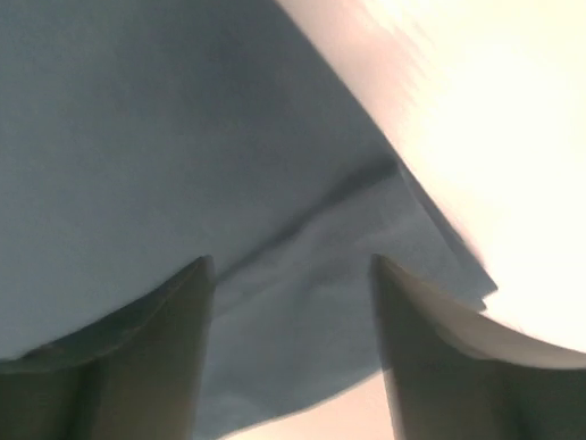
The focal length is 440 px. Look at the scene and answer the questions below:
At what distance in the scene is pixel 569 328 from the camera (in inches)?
9.37

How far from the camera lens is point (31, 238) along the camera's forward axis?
247 mm

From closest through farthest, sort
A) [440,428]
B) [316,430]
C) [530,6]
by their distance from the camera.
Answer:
[440,428], [530,6], [316,430]

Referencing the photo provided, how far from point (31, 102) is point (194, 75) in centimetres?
8.3

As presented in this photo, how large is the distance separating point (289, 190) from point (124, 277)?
0.366ft

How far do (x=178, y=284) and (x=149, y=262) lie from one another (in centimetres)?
14.0

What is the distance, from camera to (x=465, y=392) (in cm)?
6.8

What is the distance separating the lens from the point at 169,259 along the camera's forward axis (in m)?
0.240

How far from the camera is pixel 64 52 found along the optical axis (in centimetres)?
19.7

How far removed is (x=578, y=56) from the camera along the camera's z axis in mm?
176

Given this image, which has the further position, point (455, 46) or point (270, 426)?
point (270, 426)

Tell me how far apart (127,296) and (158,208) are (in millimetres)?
65

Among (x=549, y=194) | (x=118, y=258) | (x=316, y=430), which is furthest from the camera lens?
(x=316, y=430)

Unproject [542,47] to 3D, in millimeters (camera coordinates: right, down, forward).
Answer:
(102, -71, 176)

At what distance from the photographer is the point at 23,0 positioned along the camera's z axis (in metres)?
0.190

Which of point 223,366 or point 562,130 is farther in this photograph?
point 223,366

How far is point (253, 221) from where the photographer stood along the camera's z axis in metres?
0.225

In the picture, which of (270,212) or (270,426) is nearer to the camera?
(270,212)

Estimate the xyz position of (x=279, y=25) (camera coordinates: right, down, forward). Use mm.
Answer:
(-5, -81, 181)

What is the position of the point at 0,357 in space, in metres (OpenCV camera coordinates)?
(-0.198, 0.093, 0.296)

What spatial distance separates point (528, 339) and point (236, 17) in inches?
6.36

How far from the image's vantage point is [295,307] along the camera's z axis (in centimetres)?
24.8

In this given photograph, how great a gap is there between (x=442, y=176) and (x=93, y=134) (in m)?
0.168
